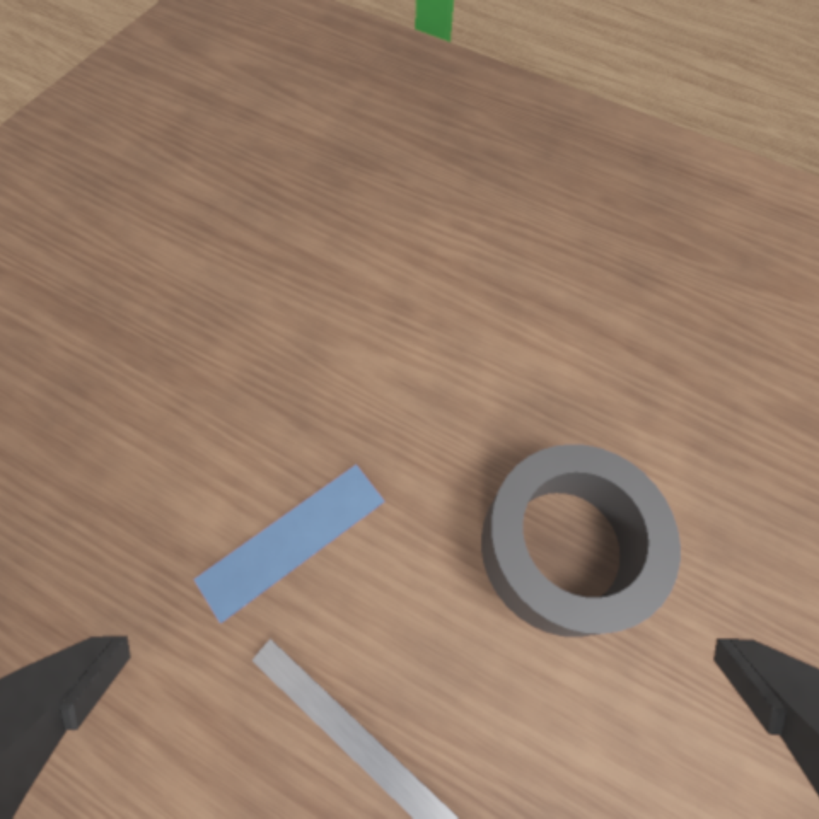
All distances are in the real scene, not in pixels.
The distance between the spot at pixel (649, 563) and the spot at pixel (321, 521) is 0.209m.
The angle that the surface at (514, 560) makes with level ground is 0°.
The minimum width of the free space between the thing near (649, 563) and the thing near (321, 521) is 0.070m.
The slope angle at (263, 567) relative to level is 0°.
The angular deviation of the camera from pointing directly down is 25°.
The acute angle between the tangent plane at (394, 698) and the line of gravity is 90°.
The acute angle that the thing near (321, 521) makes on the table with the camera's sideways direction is 38°.
